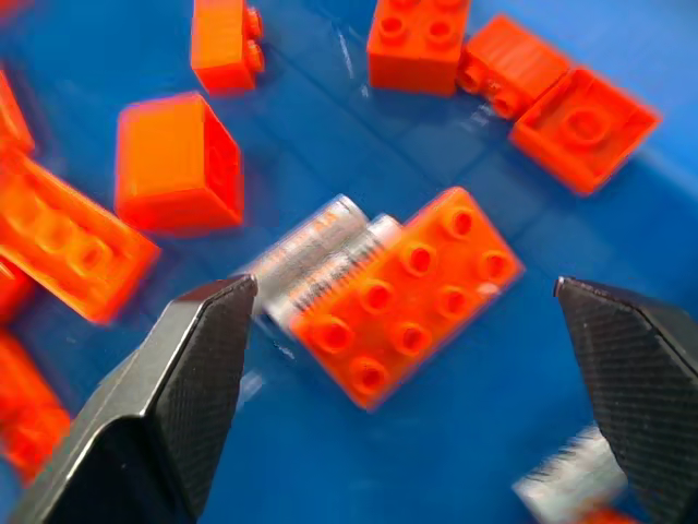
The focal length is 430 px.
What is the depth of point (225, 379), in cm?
8.0
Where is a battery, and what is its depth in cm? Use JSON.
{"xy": [384, 229], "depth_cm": 12.5}
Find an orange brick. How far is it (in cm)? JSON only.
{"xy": [372, 332], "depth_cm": 11.6}
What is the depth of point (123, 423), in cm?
5.7
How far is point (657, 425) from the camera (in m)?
0.068
